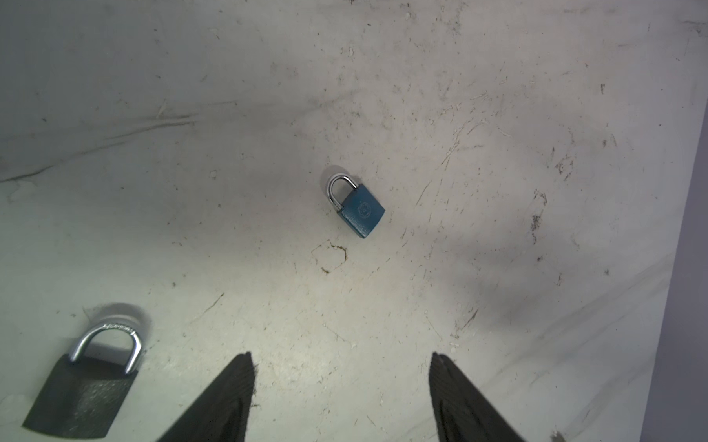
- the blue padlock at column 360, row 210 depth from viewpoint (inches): 6.7
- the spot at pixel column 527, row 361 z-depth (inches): 11.0
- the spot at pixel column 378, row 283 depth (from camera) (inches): 7.6
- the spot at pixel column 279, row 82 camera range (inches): 6.1
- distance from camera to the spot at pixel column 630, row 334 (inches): 14.8
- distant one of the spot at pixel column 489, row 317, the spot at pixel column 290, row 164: spot at pixel column 489, row 317
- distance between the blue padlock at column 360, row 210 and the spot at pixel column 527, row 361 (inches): 9.8
